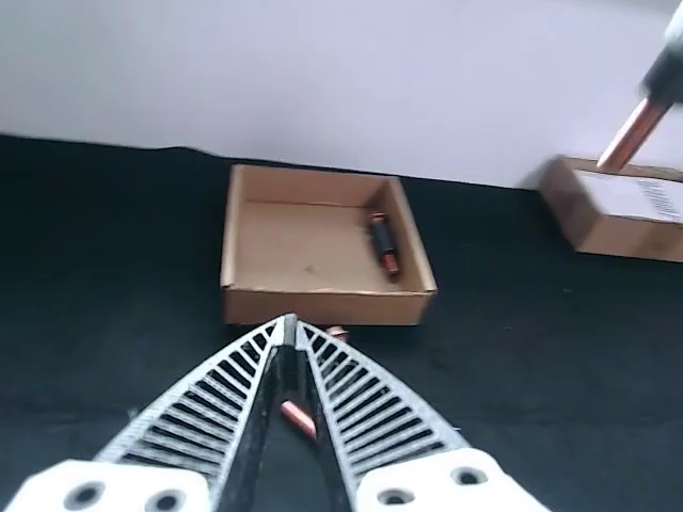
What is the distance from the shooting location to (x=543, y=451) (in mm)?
333

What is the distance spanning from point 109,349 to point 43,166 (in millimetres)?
211

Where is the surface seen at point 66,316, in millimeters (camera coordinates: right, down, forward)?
(-173, 44, 319)

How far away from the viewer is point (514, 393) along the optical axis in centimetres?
36.3

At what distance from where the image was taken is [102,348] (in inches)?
12.12

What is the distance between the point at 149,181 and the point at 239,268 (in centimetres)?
14.0

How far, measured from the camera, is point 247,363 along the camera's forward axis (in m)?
0.105

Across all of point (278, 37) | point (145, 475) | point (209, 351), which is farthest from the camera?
point (278, 37)

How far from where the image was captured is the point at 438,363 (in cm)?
36.6

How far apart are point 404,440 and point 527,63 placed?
1.593ft

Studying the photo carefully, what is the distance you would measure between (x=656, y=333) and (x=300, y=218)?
34.6 cm

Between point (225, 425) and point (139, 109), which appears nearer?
point (225, 425)

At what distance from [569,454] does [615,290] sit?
8.45 inches

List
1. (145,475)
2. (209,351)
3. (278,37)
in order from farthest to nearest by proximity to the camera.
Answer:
(278,37)
(209,351)
(145,475)

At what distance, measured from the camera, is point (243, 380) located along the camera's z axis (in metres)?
0.099

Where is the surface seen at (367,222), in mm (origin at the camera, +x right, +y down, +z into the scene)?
(35, -26, 456)

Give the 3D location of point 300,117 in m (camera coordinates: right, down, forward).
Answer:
(-0.031, -0.136, 0.501)

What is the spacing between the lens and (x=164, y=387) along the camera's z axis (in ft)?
0.980

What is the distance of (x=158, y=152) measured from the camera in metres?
0.482

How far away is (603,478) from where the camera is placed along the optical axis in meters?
0.328

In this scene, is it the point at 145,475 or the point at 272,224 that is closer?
the point at 145,475

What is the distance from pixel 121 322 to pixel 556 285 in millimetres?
384

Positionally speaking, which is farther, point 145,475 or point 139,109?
point 139,109
